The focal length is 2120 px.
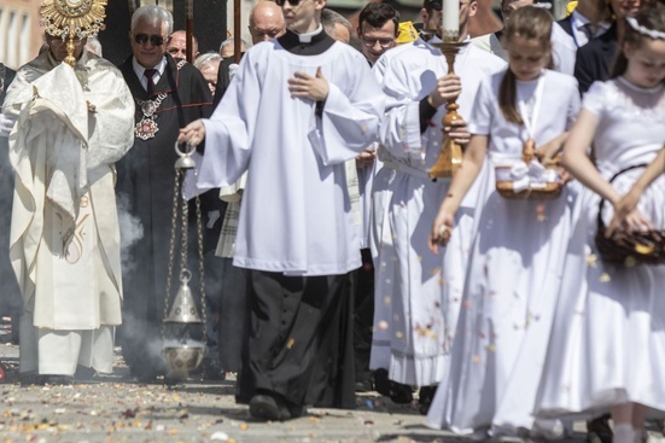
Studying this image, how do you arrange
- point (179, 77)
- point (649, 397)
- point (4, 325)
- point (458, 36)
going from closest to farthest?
point (649, 397)
point (458, 36)
point (179, 77)
point (4, 325)

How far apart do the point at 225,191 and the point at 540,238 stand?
12.9 feet

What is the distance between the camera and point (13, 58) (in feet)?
256

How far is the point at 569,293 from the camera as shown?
891cm

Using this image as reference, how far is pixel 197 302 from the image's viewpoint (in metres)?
13.7

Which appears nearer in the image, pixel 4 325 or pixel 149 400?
pixel 149 400

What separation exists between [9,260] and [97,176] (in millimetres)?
924

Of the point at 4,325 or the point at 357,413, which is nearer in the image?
the point at 357,413

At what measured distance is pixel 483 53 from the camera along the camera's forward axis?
38.1 ft

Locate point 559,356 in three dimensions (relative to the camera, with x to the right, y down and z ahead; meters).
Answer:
(0.95, 0.56, 8.87)

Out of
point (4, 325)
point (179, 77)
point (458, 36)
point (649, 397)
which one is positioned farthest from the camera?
point (4, 325)

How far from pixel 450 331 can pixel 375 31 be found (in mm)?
2934

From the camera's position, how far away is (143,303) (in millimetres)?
13666

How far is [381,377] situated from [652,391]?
3497mm

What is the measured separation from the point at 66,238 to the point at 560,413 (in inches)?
196

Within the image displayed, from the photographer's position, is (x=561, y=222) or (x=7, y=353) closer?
(x=561, y=222)

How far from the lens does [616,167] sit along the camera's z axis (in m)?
8.88

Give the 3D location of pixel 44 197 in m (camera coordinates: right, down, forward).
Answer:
(-1.79, -0.15, 13.16)

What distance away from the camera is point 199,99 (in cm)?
1365

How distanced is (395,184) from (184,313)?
5.60 ft

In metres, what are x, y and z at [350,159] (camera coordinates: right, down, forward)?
(0.10, -0.34, 11.72)

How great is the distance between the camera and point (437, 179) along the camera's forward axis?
11450mm

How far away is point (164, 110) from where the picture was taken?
1363 cm
